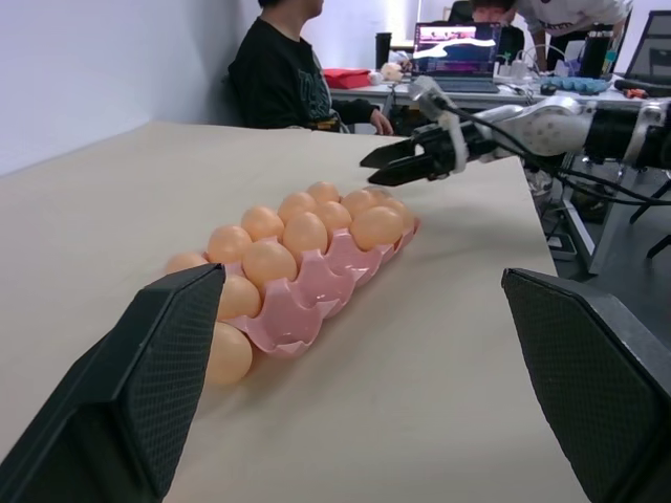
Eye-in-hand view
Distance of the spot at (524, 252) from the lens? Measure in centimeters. Roughly 42 cm
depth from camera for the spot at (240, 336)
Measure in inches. Roughly 10 in
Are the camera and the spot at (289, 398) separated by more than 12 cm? Yes
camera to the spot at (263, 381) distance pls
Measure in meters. Roughly 0.26 m
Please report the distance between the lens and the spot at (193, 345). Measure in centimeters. Roughly 8 cm
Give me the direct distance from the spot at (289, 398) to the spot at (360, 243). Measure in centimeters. Roughly 14 cm
